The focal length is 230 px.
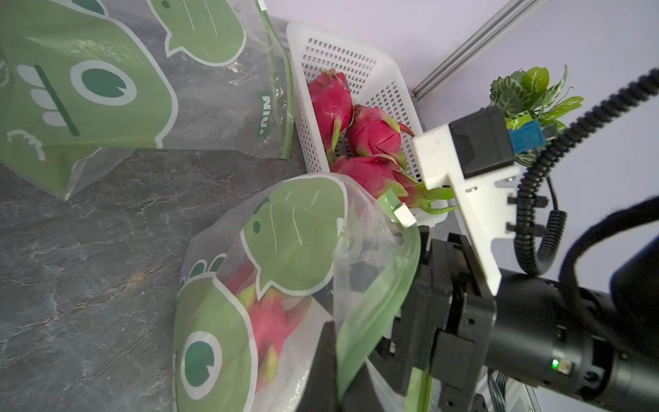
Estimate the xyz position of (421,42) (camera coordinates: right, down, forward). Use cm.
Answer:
(23.0, -39.0, 59.9)

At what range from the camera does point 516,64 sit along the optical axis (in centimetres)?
56.7

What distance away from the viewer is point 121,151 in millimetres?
282

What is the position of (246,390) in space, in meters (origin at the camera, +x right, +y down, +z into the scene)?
(-0.051, 0.104, 0.138)

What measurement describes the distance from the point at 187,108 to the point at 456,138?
0.277m

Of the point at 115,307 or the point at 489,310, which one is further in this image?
the point at 115,307

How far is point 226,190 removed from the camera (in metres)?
0.338

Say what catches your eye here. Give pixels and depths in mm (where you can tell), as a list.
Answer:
- basket [356,64]: 478 mm
- bag [296,232]

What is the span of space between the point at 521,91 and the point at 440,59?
337 mm

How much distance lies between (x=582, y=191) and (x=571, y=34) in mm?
314

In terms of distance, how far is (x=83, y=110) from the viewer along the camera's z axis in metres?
0.202

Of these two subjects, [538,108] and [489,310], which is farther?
[538,108]

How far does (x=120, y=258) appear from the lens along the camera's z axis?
25.7 cm

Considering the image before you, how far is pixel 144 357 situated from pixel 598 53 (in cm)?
87.8

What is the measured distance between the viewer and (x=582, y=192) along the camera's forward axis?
1.589 ft

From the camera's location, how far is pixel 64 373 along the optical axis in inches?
8.43

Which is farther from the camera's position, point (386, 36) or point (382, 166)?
point (386, 36)

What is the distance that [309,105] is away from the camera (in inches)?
13.02
